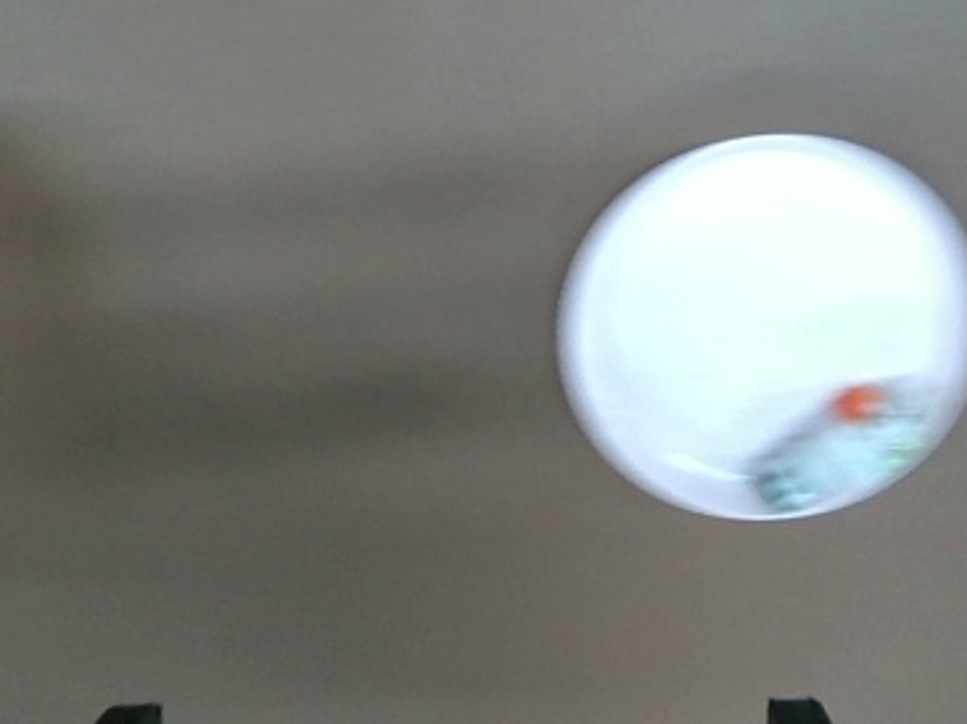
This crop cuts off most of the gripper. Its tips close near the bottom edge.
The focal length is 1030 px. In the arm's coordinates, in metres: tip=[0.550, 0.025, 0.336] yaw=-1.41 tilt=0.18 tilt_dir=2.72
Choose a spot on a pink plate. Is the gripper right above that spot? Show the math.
Pink plate: at (725, 276)
Where the gripper would land: (573, 291)
Error right in the picture ≈ 0.071 m
Error up in the picture ≈ 0.007 m
Picture right, in the arm's axes = (cos(yaw), sin(yaw)) = (cos(-1.41), sin(-1.41)) = (0.160, -0.987)
Picture up, in the arm's axes = (-sin(yaw), cos(yaw)) = (0.987, 0.160)
Move = error right × picture right + error up × picture up = 0.071 × (0.160, -0.987) + 0.007 × (0.987, 0.160) = (0.018, -0.069) m
Goal = tip + move = (0.550, 0.025) + (0.018, -0.069) = (0.568, -0.044) m
Distance to move = √(0.018² + (-0.069)²) = 0.071 m
Lined up (within 0.02 m)? 0.071 ≥ 0.02, so no
